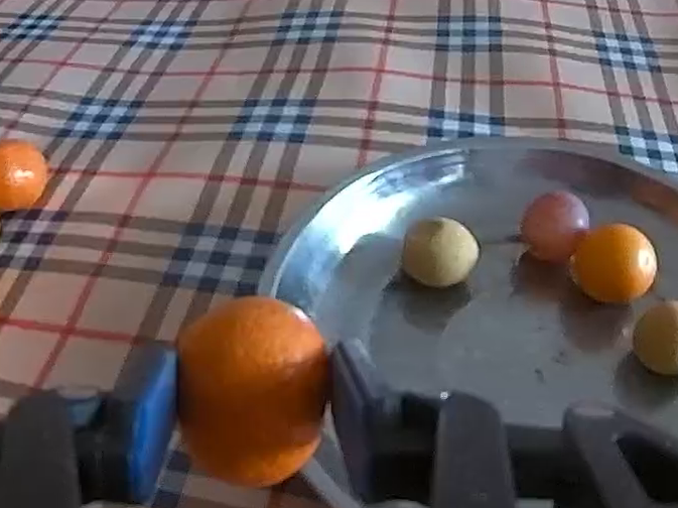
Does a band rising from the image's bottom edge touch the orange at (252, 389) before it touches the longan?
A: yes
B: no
A
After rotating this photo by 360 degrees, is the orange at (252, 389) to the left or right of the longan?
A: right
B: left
B
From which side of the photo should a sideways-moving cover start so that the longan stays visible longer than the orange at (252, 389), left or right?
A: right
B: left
B
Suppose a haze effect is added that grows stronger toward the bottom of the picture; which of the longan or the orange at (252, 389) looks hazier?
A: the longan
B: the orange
B
